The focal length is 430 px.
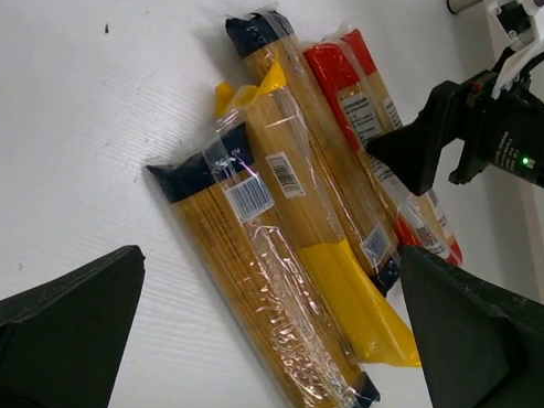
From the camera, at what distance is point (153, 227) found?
12.78 inches

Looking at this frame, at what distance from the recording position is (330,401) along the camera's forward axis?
0.36 metres

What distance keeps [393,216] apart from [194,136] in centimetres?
20.7

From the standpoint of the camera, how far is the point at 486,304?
0.285 feet

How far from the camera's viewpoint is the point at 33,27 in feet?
0.95

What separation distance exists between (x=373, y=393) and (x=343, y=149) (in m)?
0.22

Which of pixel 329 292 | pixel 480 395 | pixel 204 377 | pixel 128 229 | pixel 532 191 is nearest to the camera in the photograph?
pixel 480 395

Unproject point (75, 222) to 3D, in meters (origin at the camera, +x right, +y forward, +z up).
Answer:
(-0.133, 0.297, -0.012)

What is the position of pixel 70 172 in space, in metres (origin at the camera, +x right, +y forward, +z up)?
(-0.137, 0.297, 0.021)

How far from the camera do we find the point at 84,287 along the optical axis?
0.11 metres

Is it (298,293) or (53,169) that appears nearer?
(53,169)

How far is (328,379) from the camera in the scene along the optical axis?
35.5 centimetres

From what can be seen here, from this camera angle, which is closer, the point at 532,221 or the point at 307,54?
the point at 307,54

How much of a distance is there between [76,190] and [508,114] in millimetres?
320

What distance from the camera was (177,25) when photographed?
1.128 ft

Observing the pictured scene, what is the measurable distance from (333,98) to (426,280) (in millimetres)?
291

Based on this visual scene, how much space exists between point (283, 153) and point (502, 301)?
244mm

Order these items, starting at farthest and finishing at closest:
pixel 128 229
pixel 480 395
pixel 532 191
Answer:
1. pixel 532 191
2. pixel 128 229
3. pixel 480 395

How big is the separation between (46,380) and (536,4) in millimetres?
358

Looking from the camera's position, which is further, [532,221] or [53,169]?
[532,221]

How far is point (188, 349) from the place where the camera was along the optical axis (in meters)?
0.33

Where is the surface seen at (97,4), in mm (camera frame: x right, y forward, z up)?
(-125, 313, 143)

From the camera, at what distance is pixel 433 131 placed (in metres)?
0.33
